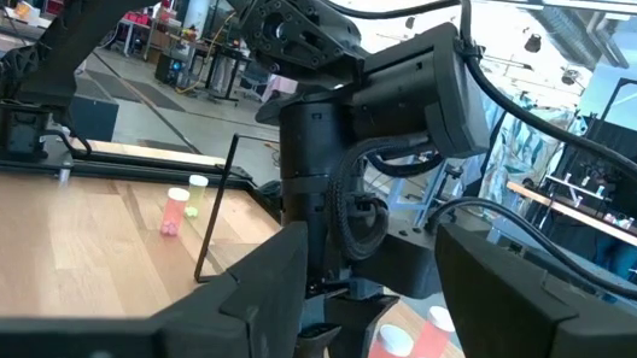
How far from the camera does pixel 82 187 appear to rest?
0.583 m

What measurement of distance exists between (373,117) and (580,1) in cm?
453.7

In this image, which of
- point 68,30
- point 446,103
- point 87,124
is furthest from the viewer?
point 87,124

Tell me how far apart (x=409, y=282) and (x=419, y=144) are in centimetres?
9.0

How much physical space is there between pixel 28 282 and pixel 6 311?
43 millimetres

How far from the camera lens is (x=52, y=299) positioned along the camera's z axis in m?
0.355

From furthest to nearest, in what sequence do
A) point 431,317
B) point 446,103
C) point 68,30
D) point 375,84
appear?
1. point 68,30
2. point 431,317
3. point 375,84
4. point 446,103

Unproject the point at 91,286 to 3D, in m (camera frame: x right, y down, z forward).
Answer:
(-0.221, 0.105, 0.388)

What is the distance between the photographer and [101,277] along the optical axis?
40.4cm

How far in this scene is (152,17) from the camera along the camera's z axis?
4653mm

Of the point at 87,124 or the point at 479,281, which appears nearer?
the point at 479,281

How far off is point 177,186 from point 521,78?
4.534m

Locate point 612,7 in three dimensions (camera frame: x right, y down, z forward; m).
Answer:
(2.751, -1.603, 3.449)

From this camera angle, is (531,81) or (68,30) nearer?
(68,30)

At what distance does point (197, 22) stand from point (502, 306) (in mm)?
5132

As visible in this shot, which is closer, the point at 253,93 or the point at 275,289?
the point at 275,289

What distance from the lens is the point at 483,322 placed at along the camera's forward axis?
0.078 m

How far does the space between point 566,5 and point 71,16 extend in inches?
178.54

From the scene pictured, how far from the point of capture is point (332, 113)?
0.248 meters

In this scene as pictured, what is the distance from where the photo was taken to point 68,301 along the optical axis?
0.357 meters

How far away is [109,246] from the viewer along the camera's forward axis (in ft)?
1.519

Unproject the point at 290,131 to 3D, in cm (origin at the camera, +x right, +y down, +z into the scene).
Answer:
(-1.8, -3.1, 25.4)

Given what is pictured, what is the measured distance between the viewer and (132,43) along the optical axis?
4733 mm
